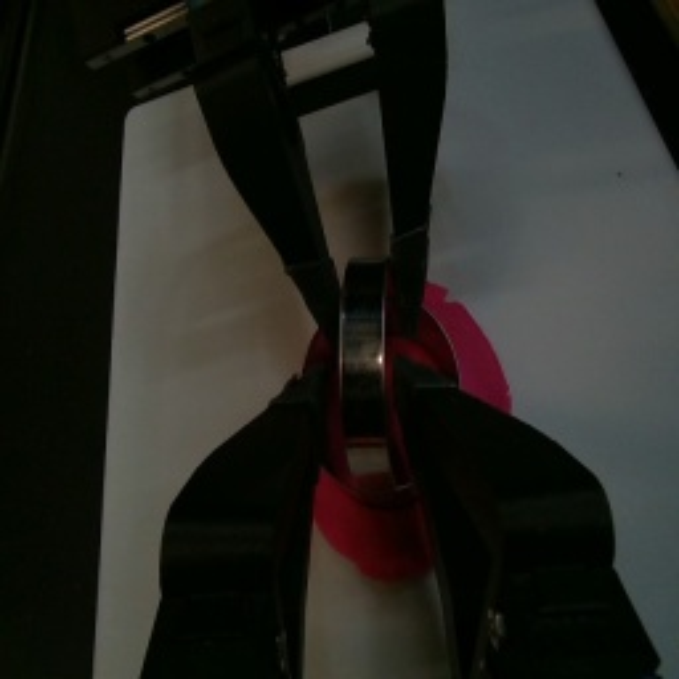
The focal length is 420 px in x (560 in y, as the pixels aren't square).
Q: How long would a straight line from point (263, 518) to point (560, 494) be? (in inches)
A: 2.1
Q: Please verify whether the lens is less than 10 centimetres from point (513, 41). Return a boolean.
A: false
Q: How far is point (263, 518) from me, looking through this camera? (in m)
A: 0.072
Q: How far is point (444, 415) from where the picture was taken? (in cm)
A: 10.3
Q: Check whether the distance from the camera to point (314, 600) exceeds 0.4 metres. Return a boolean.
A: false
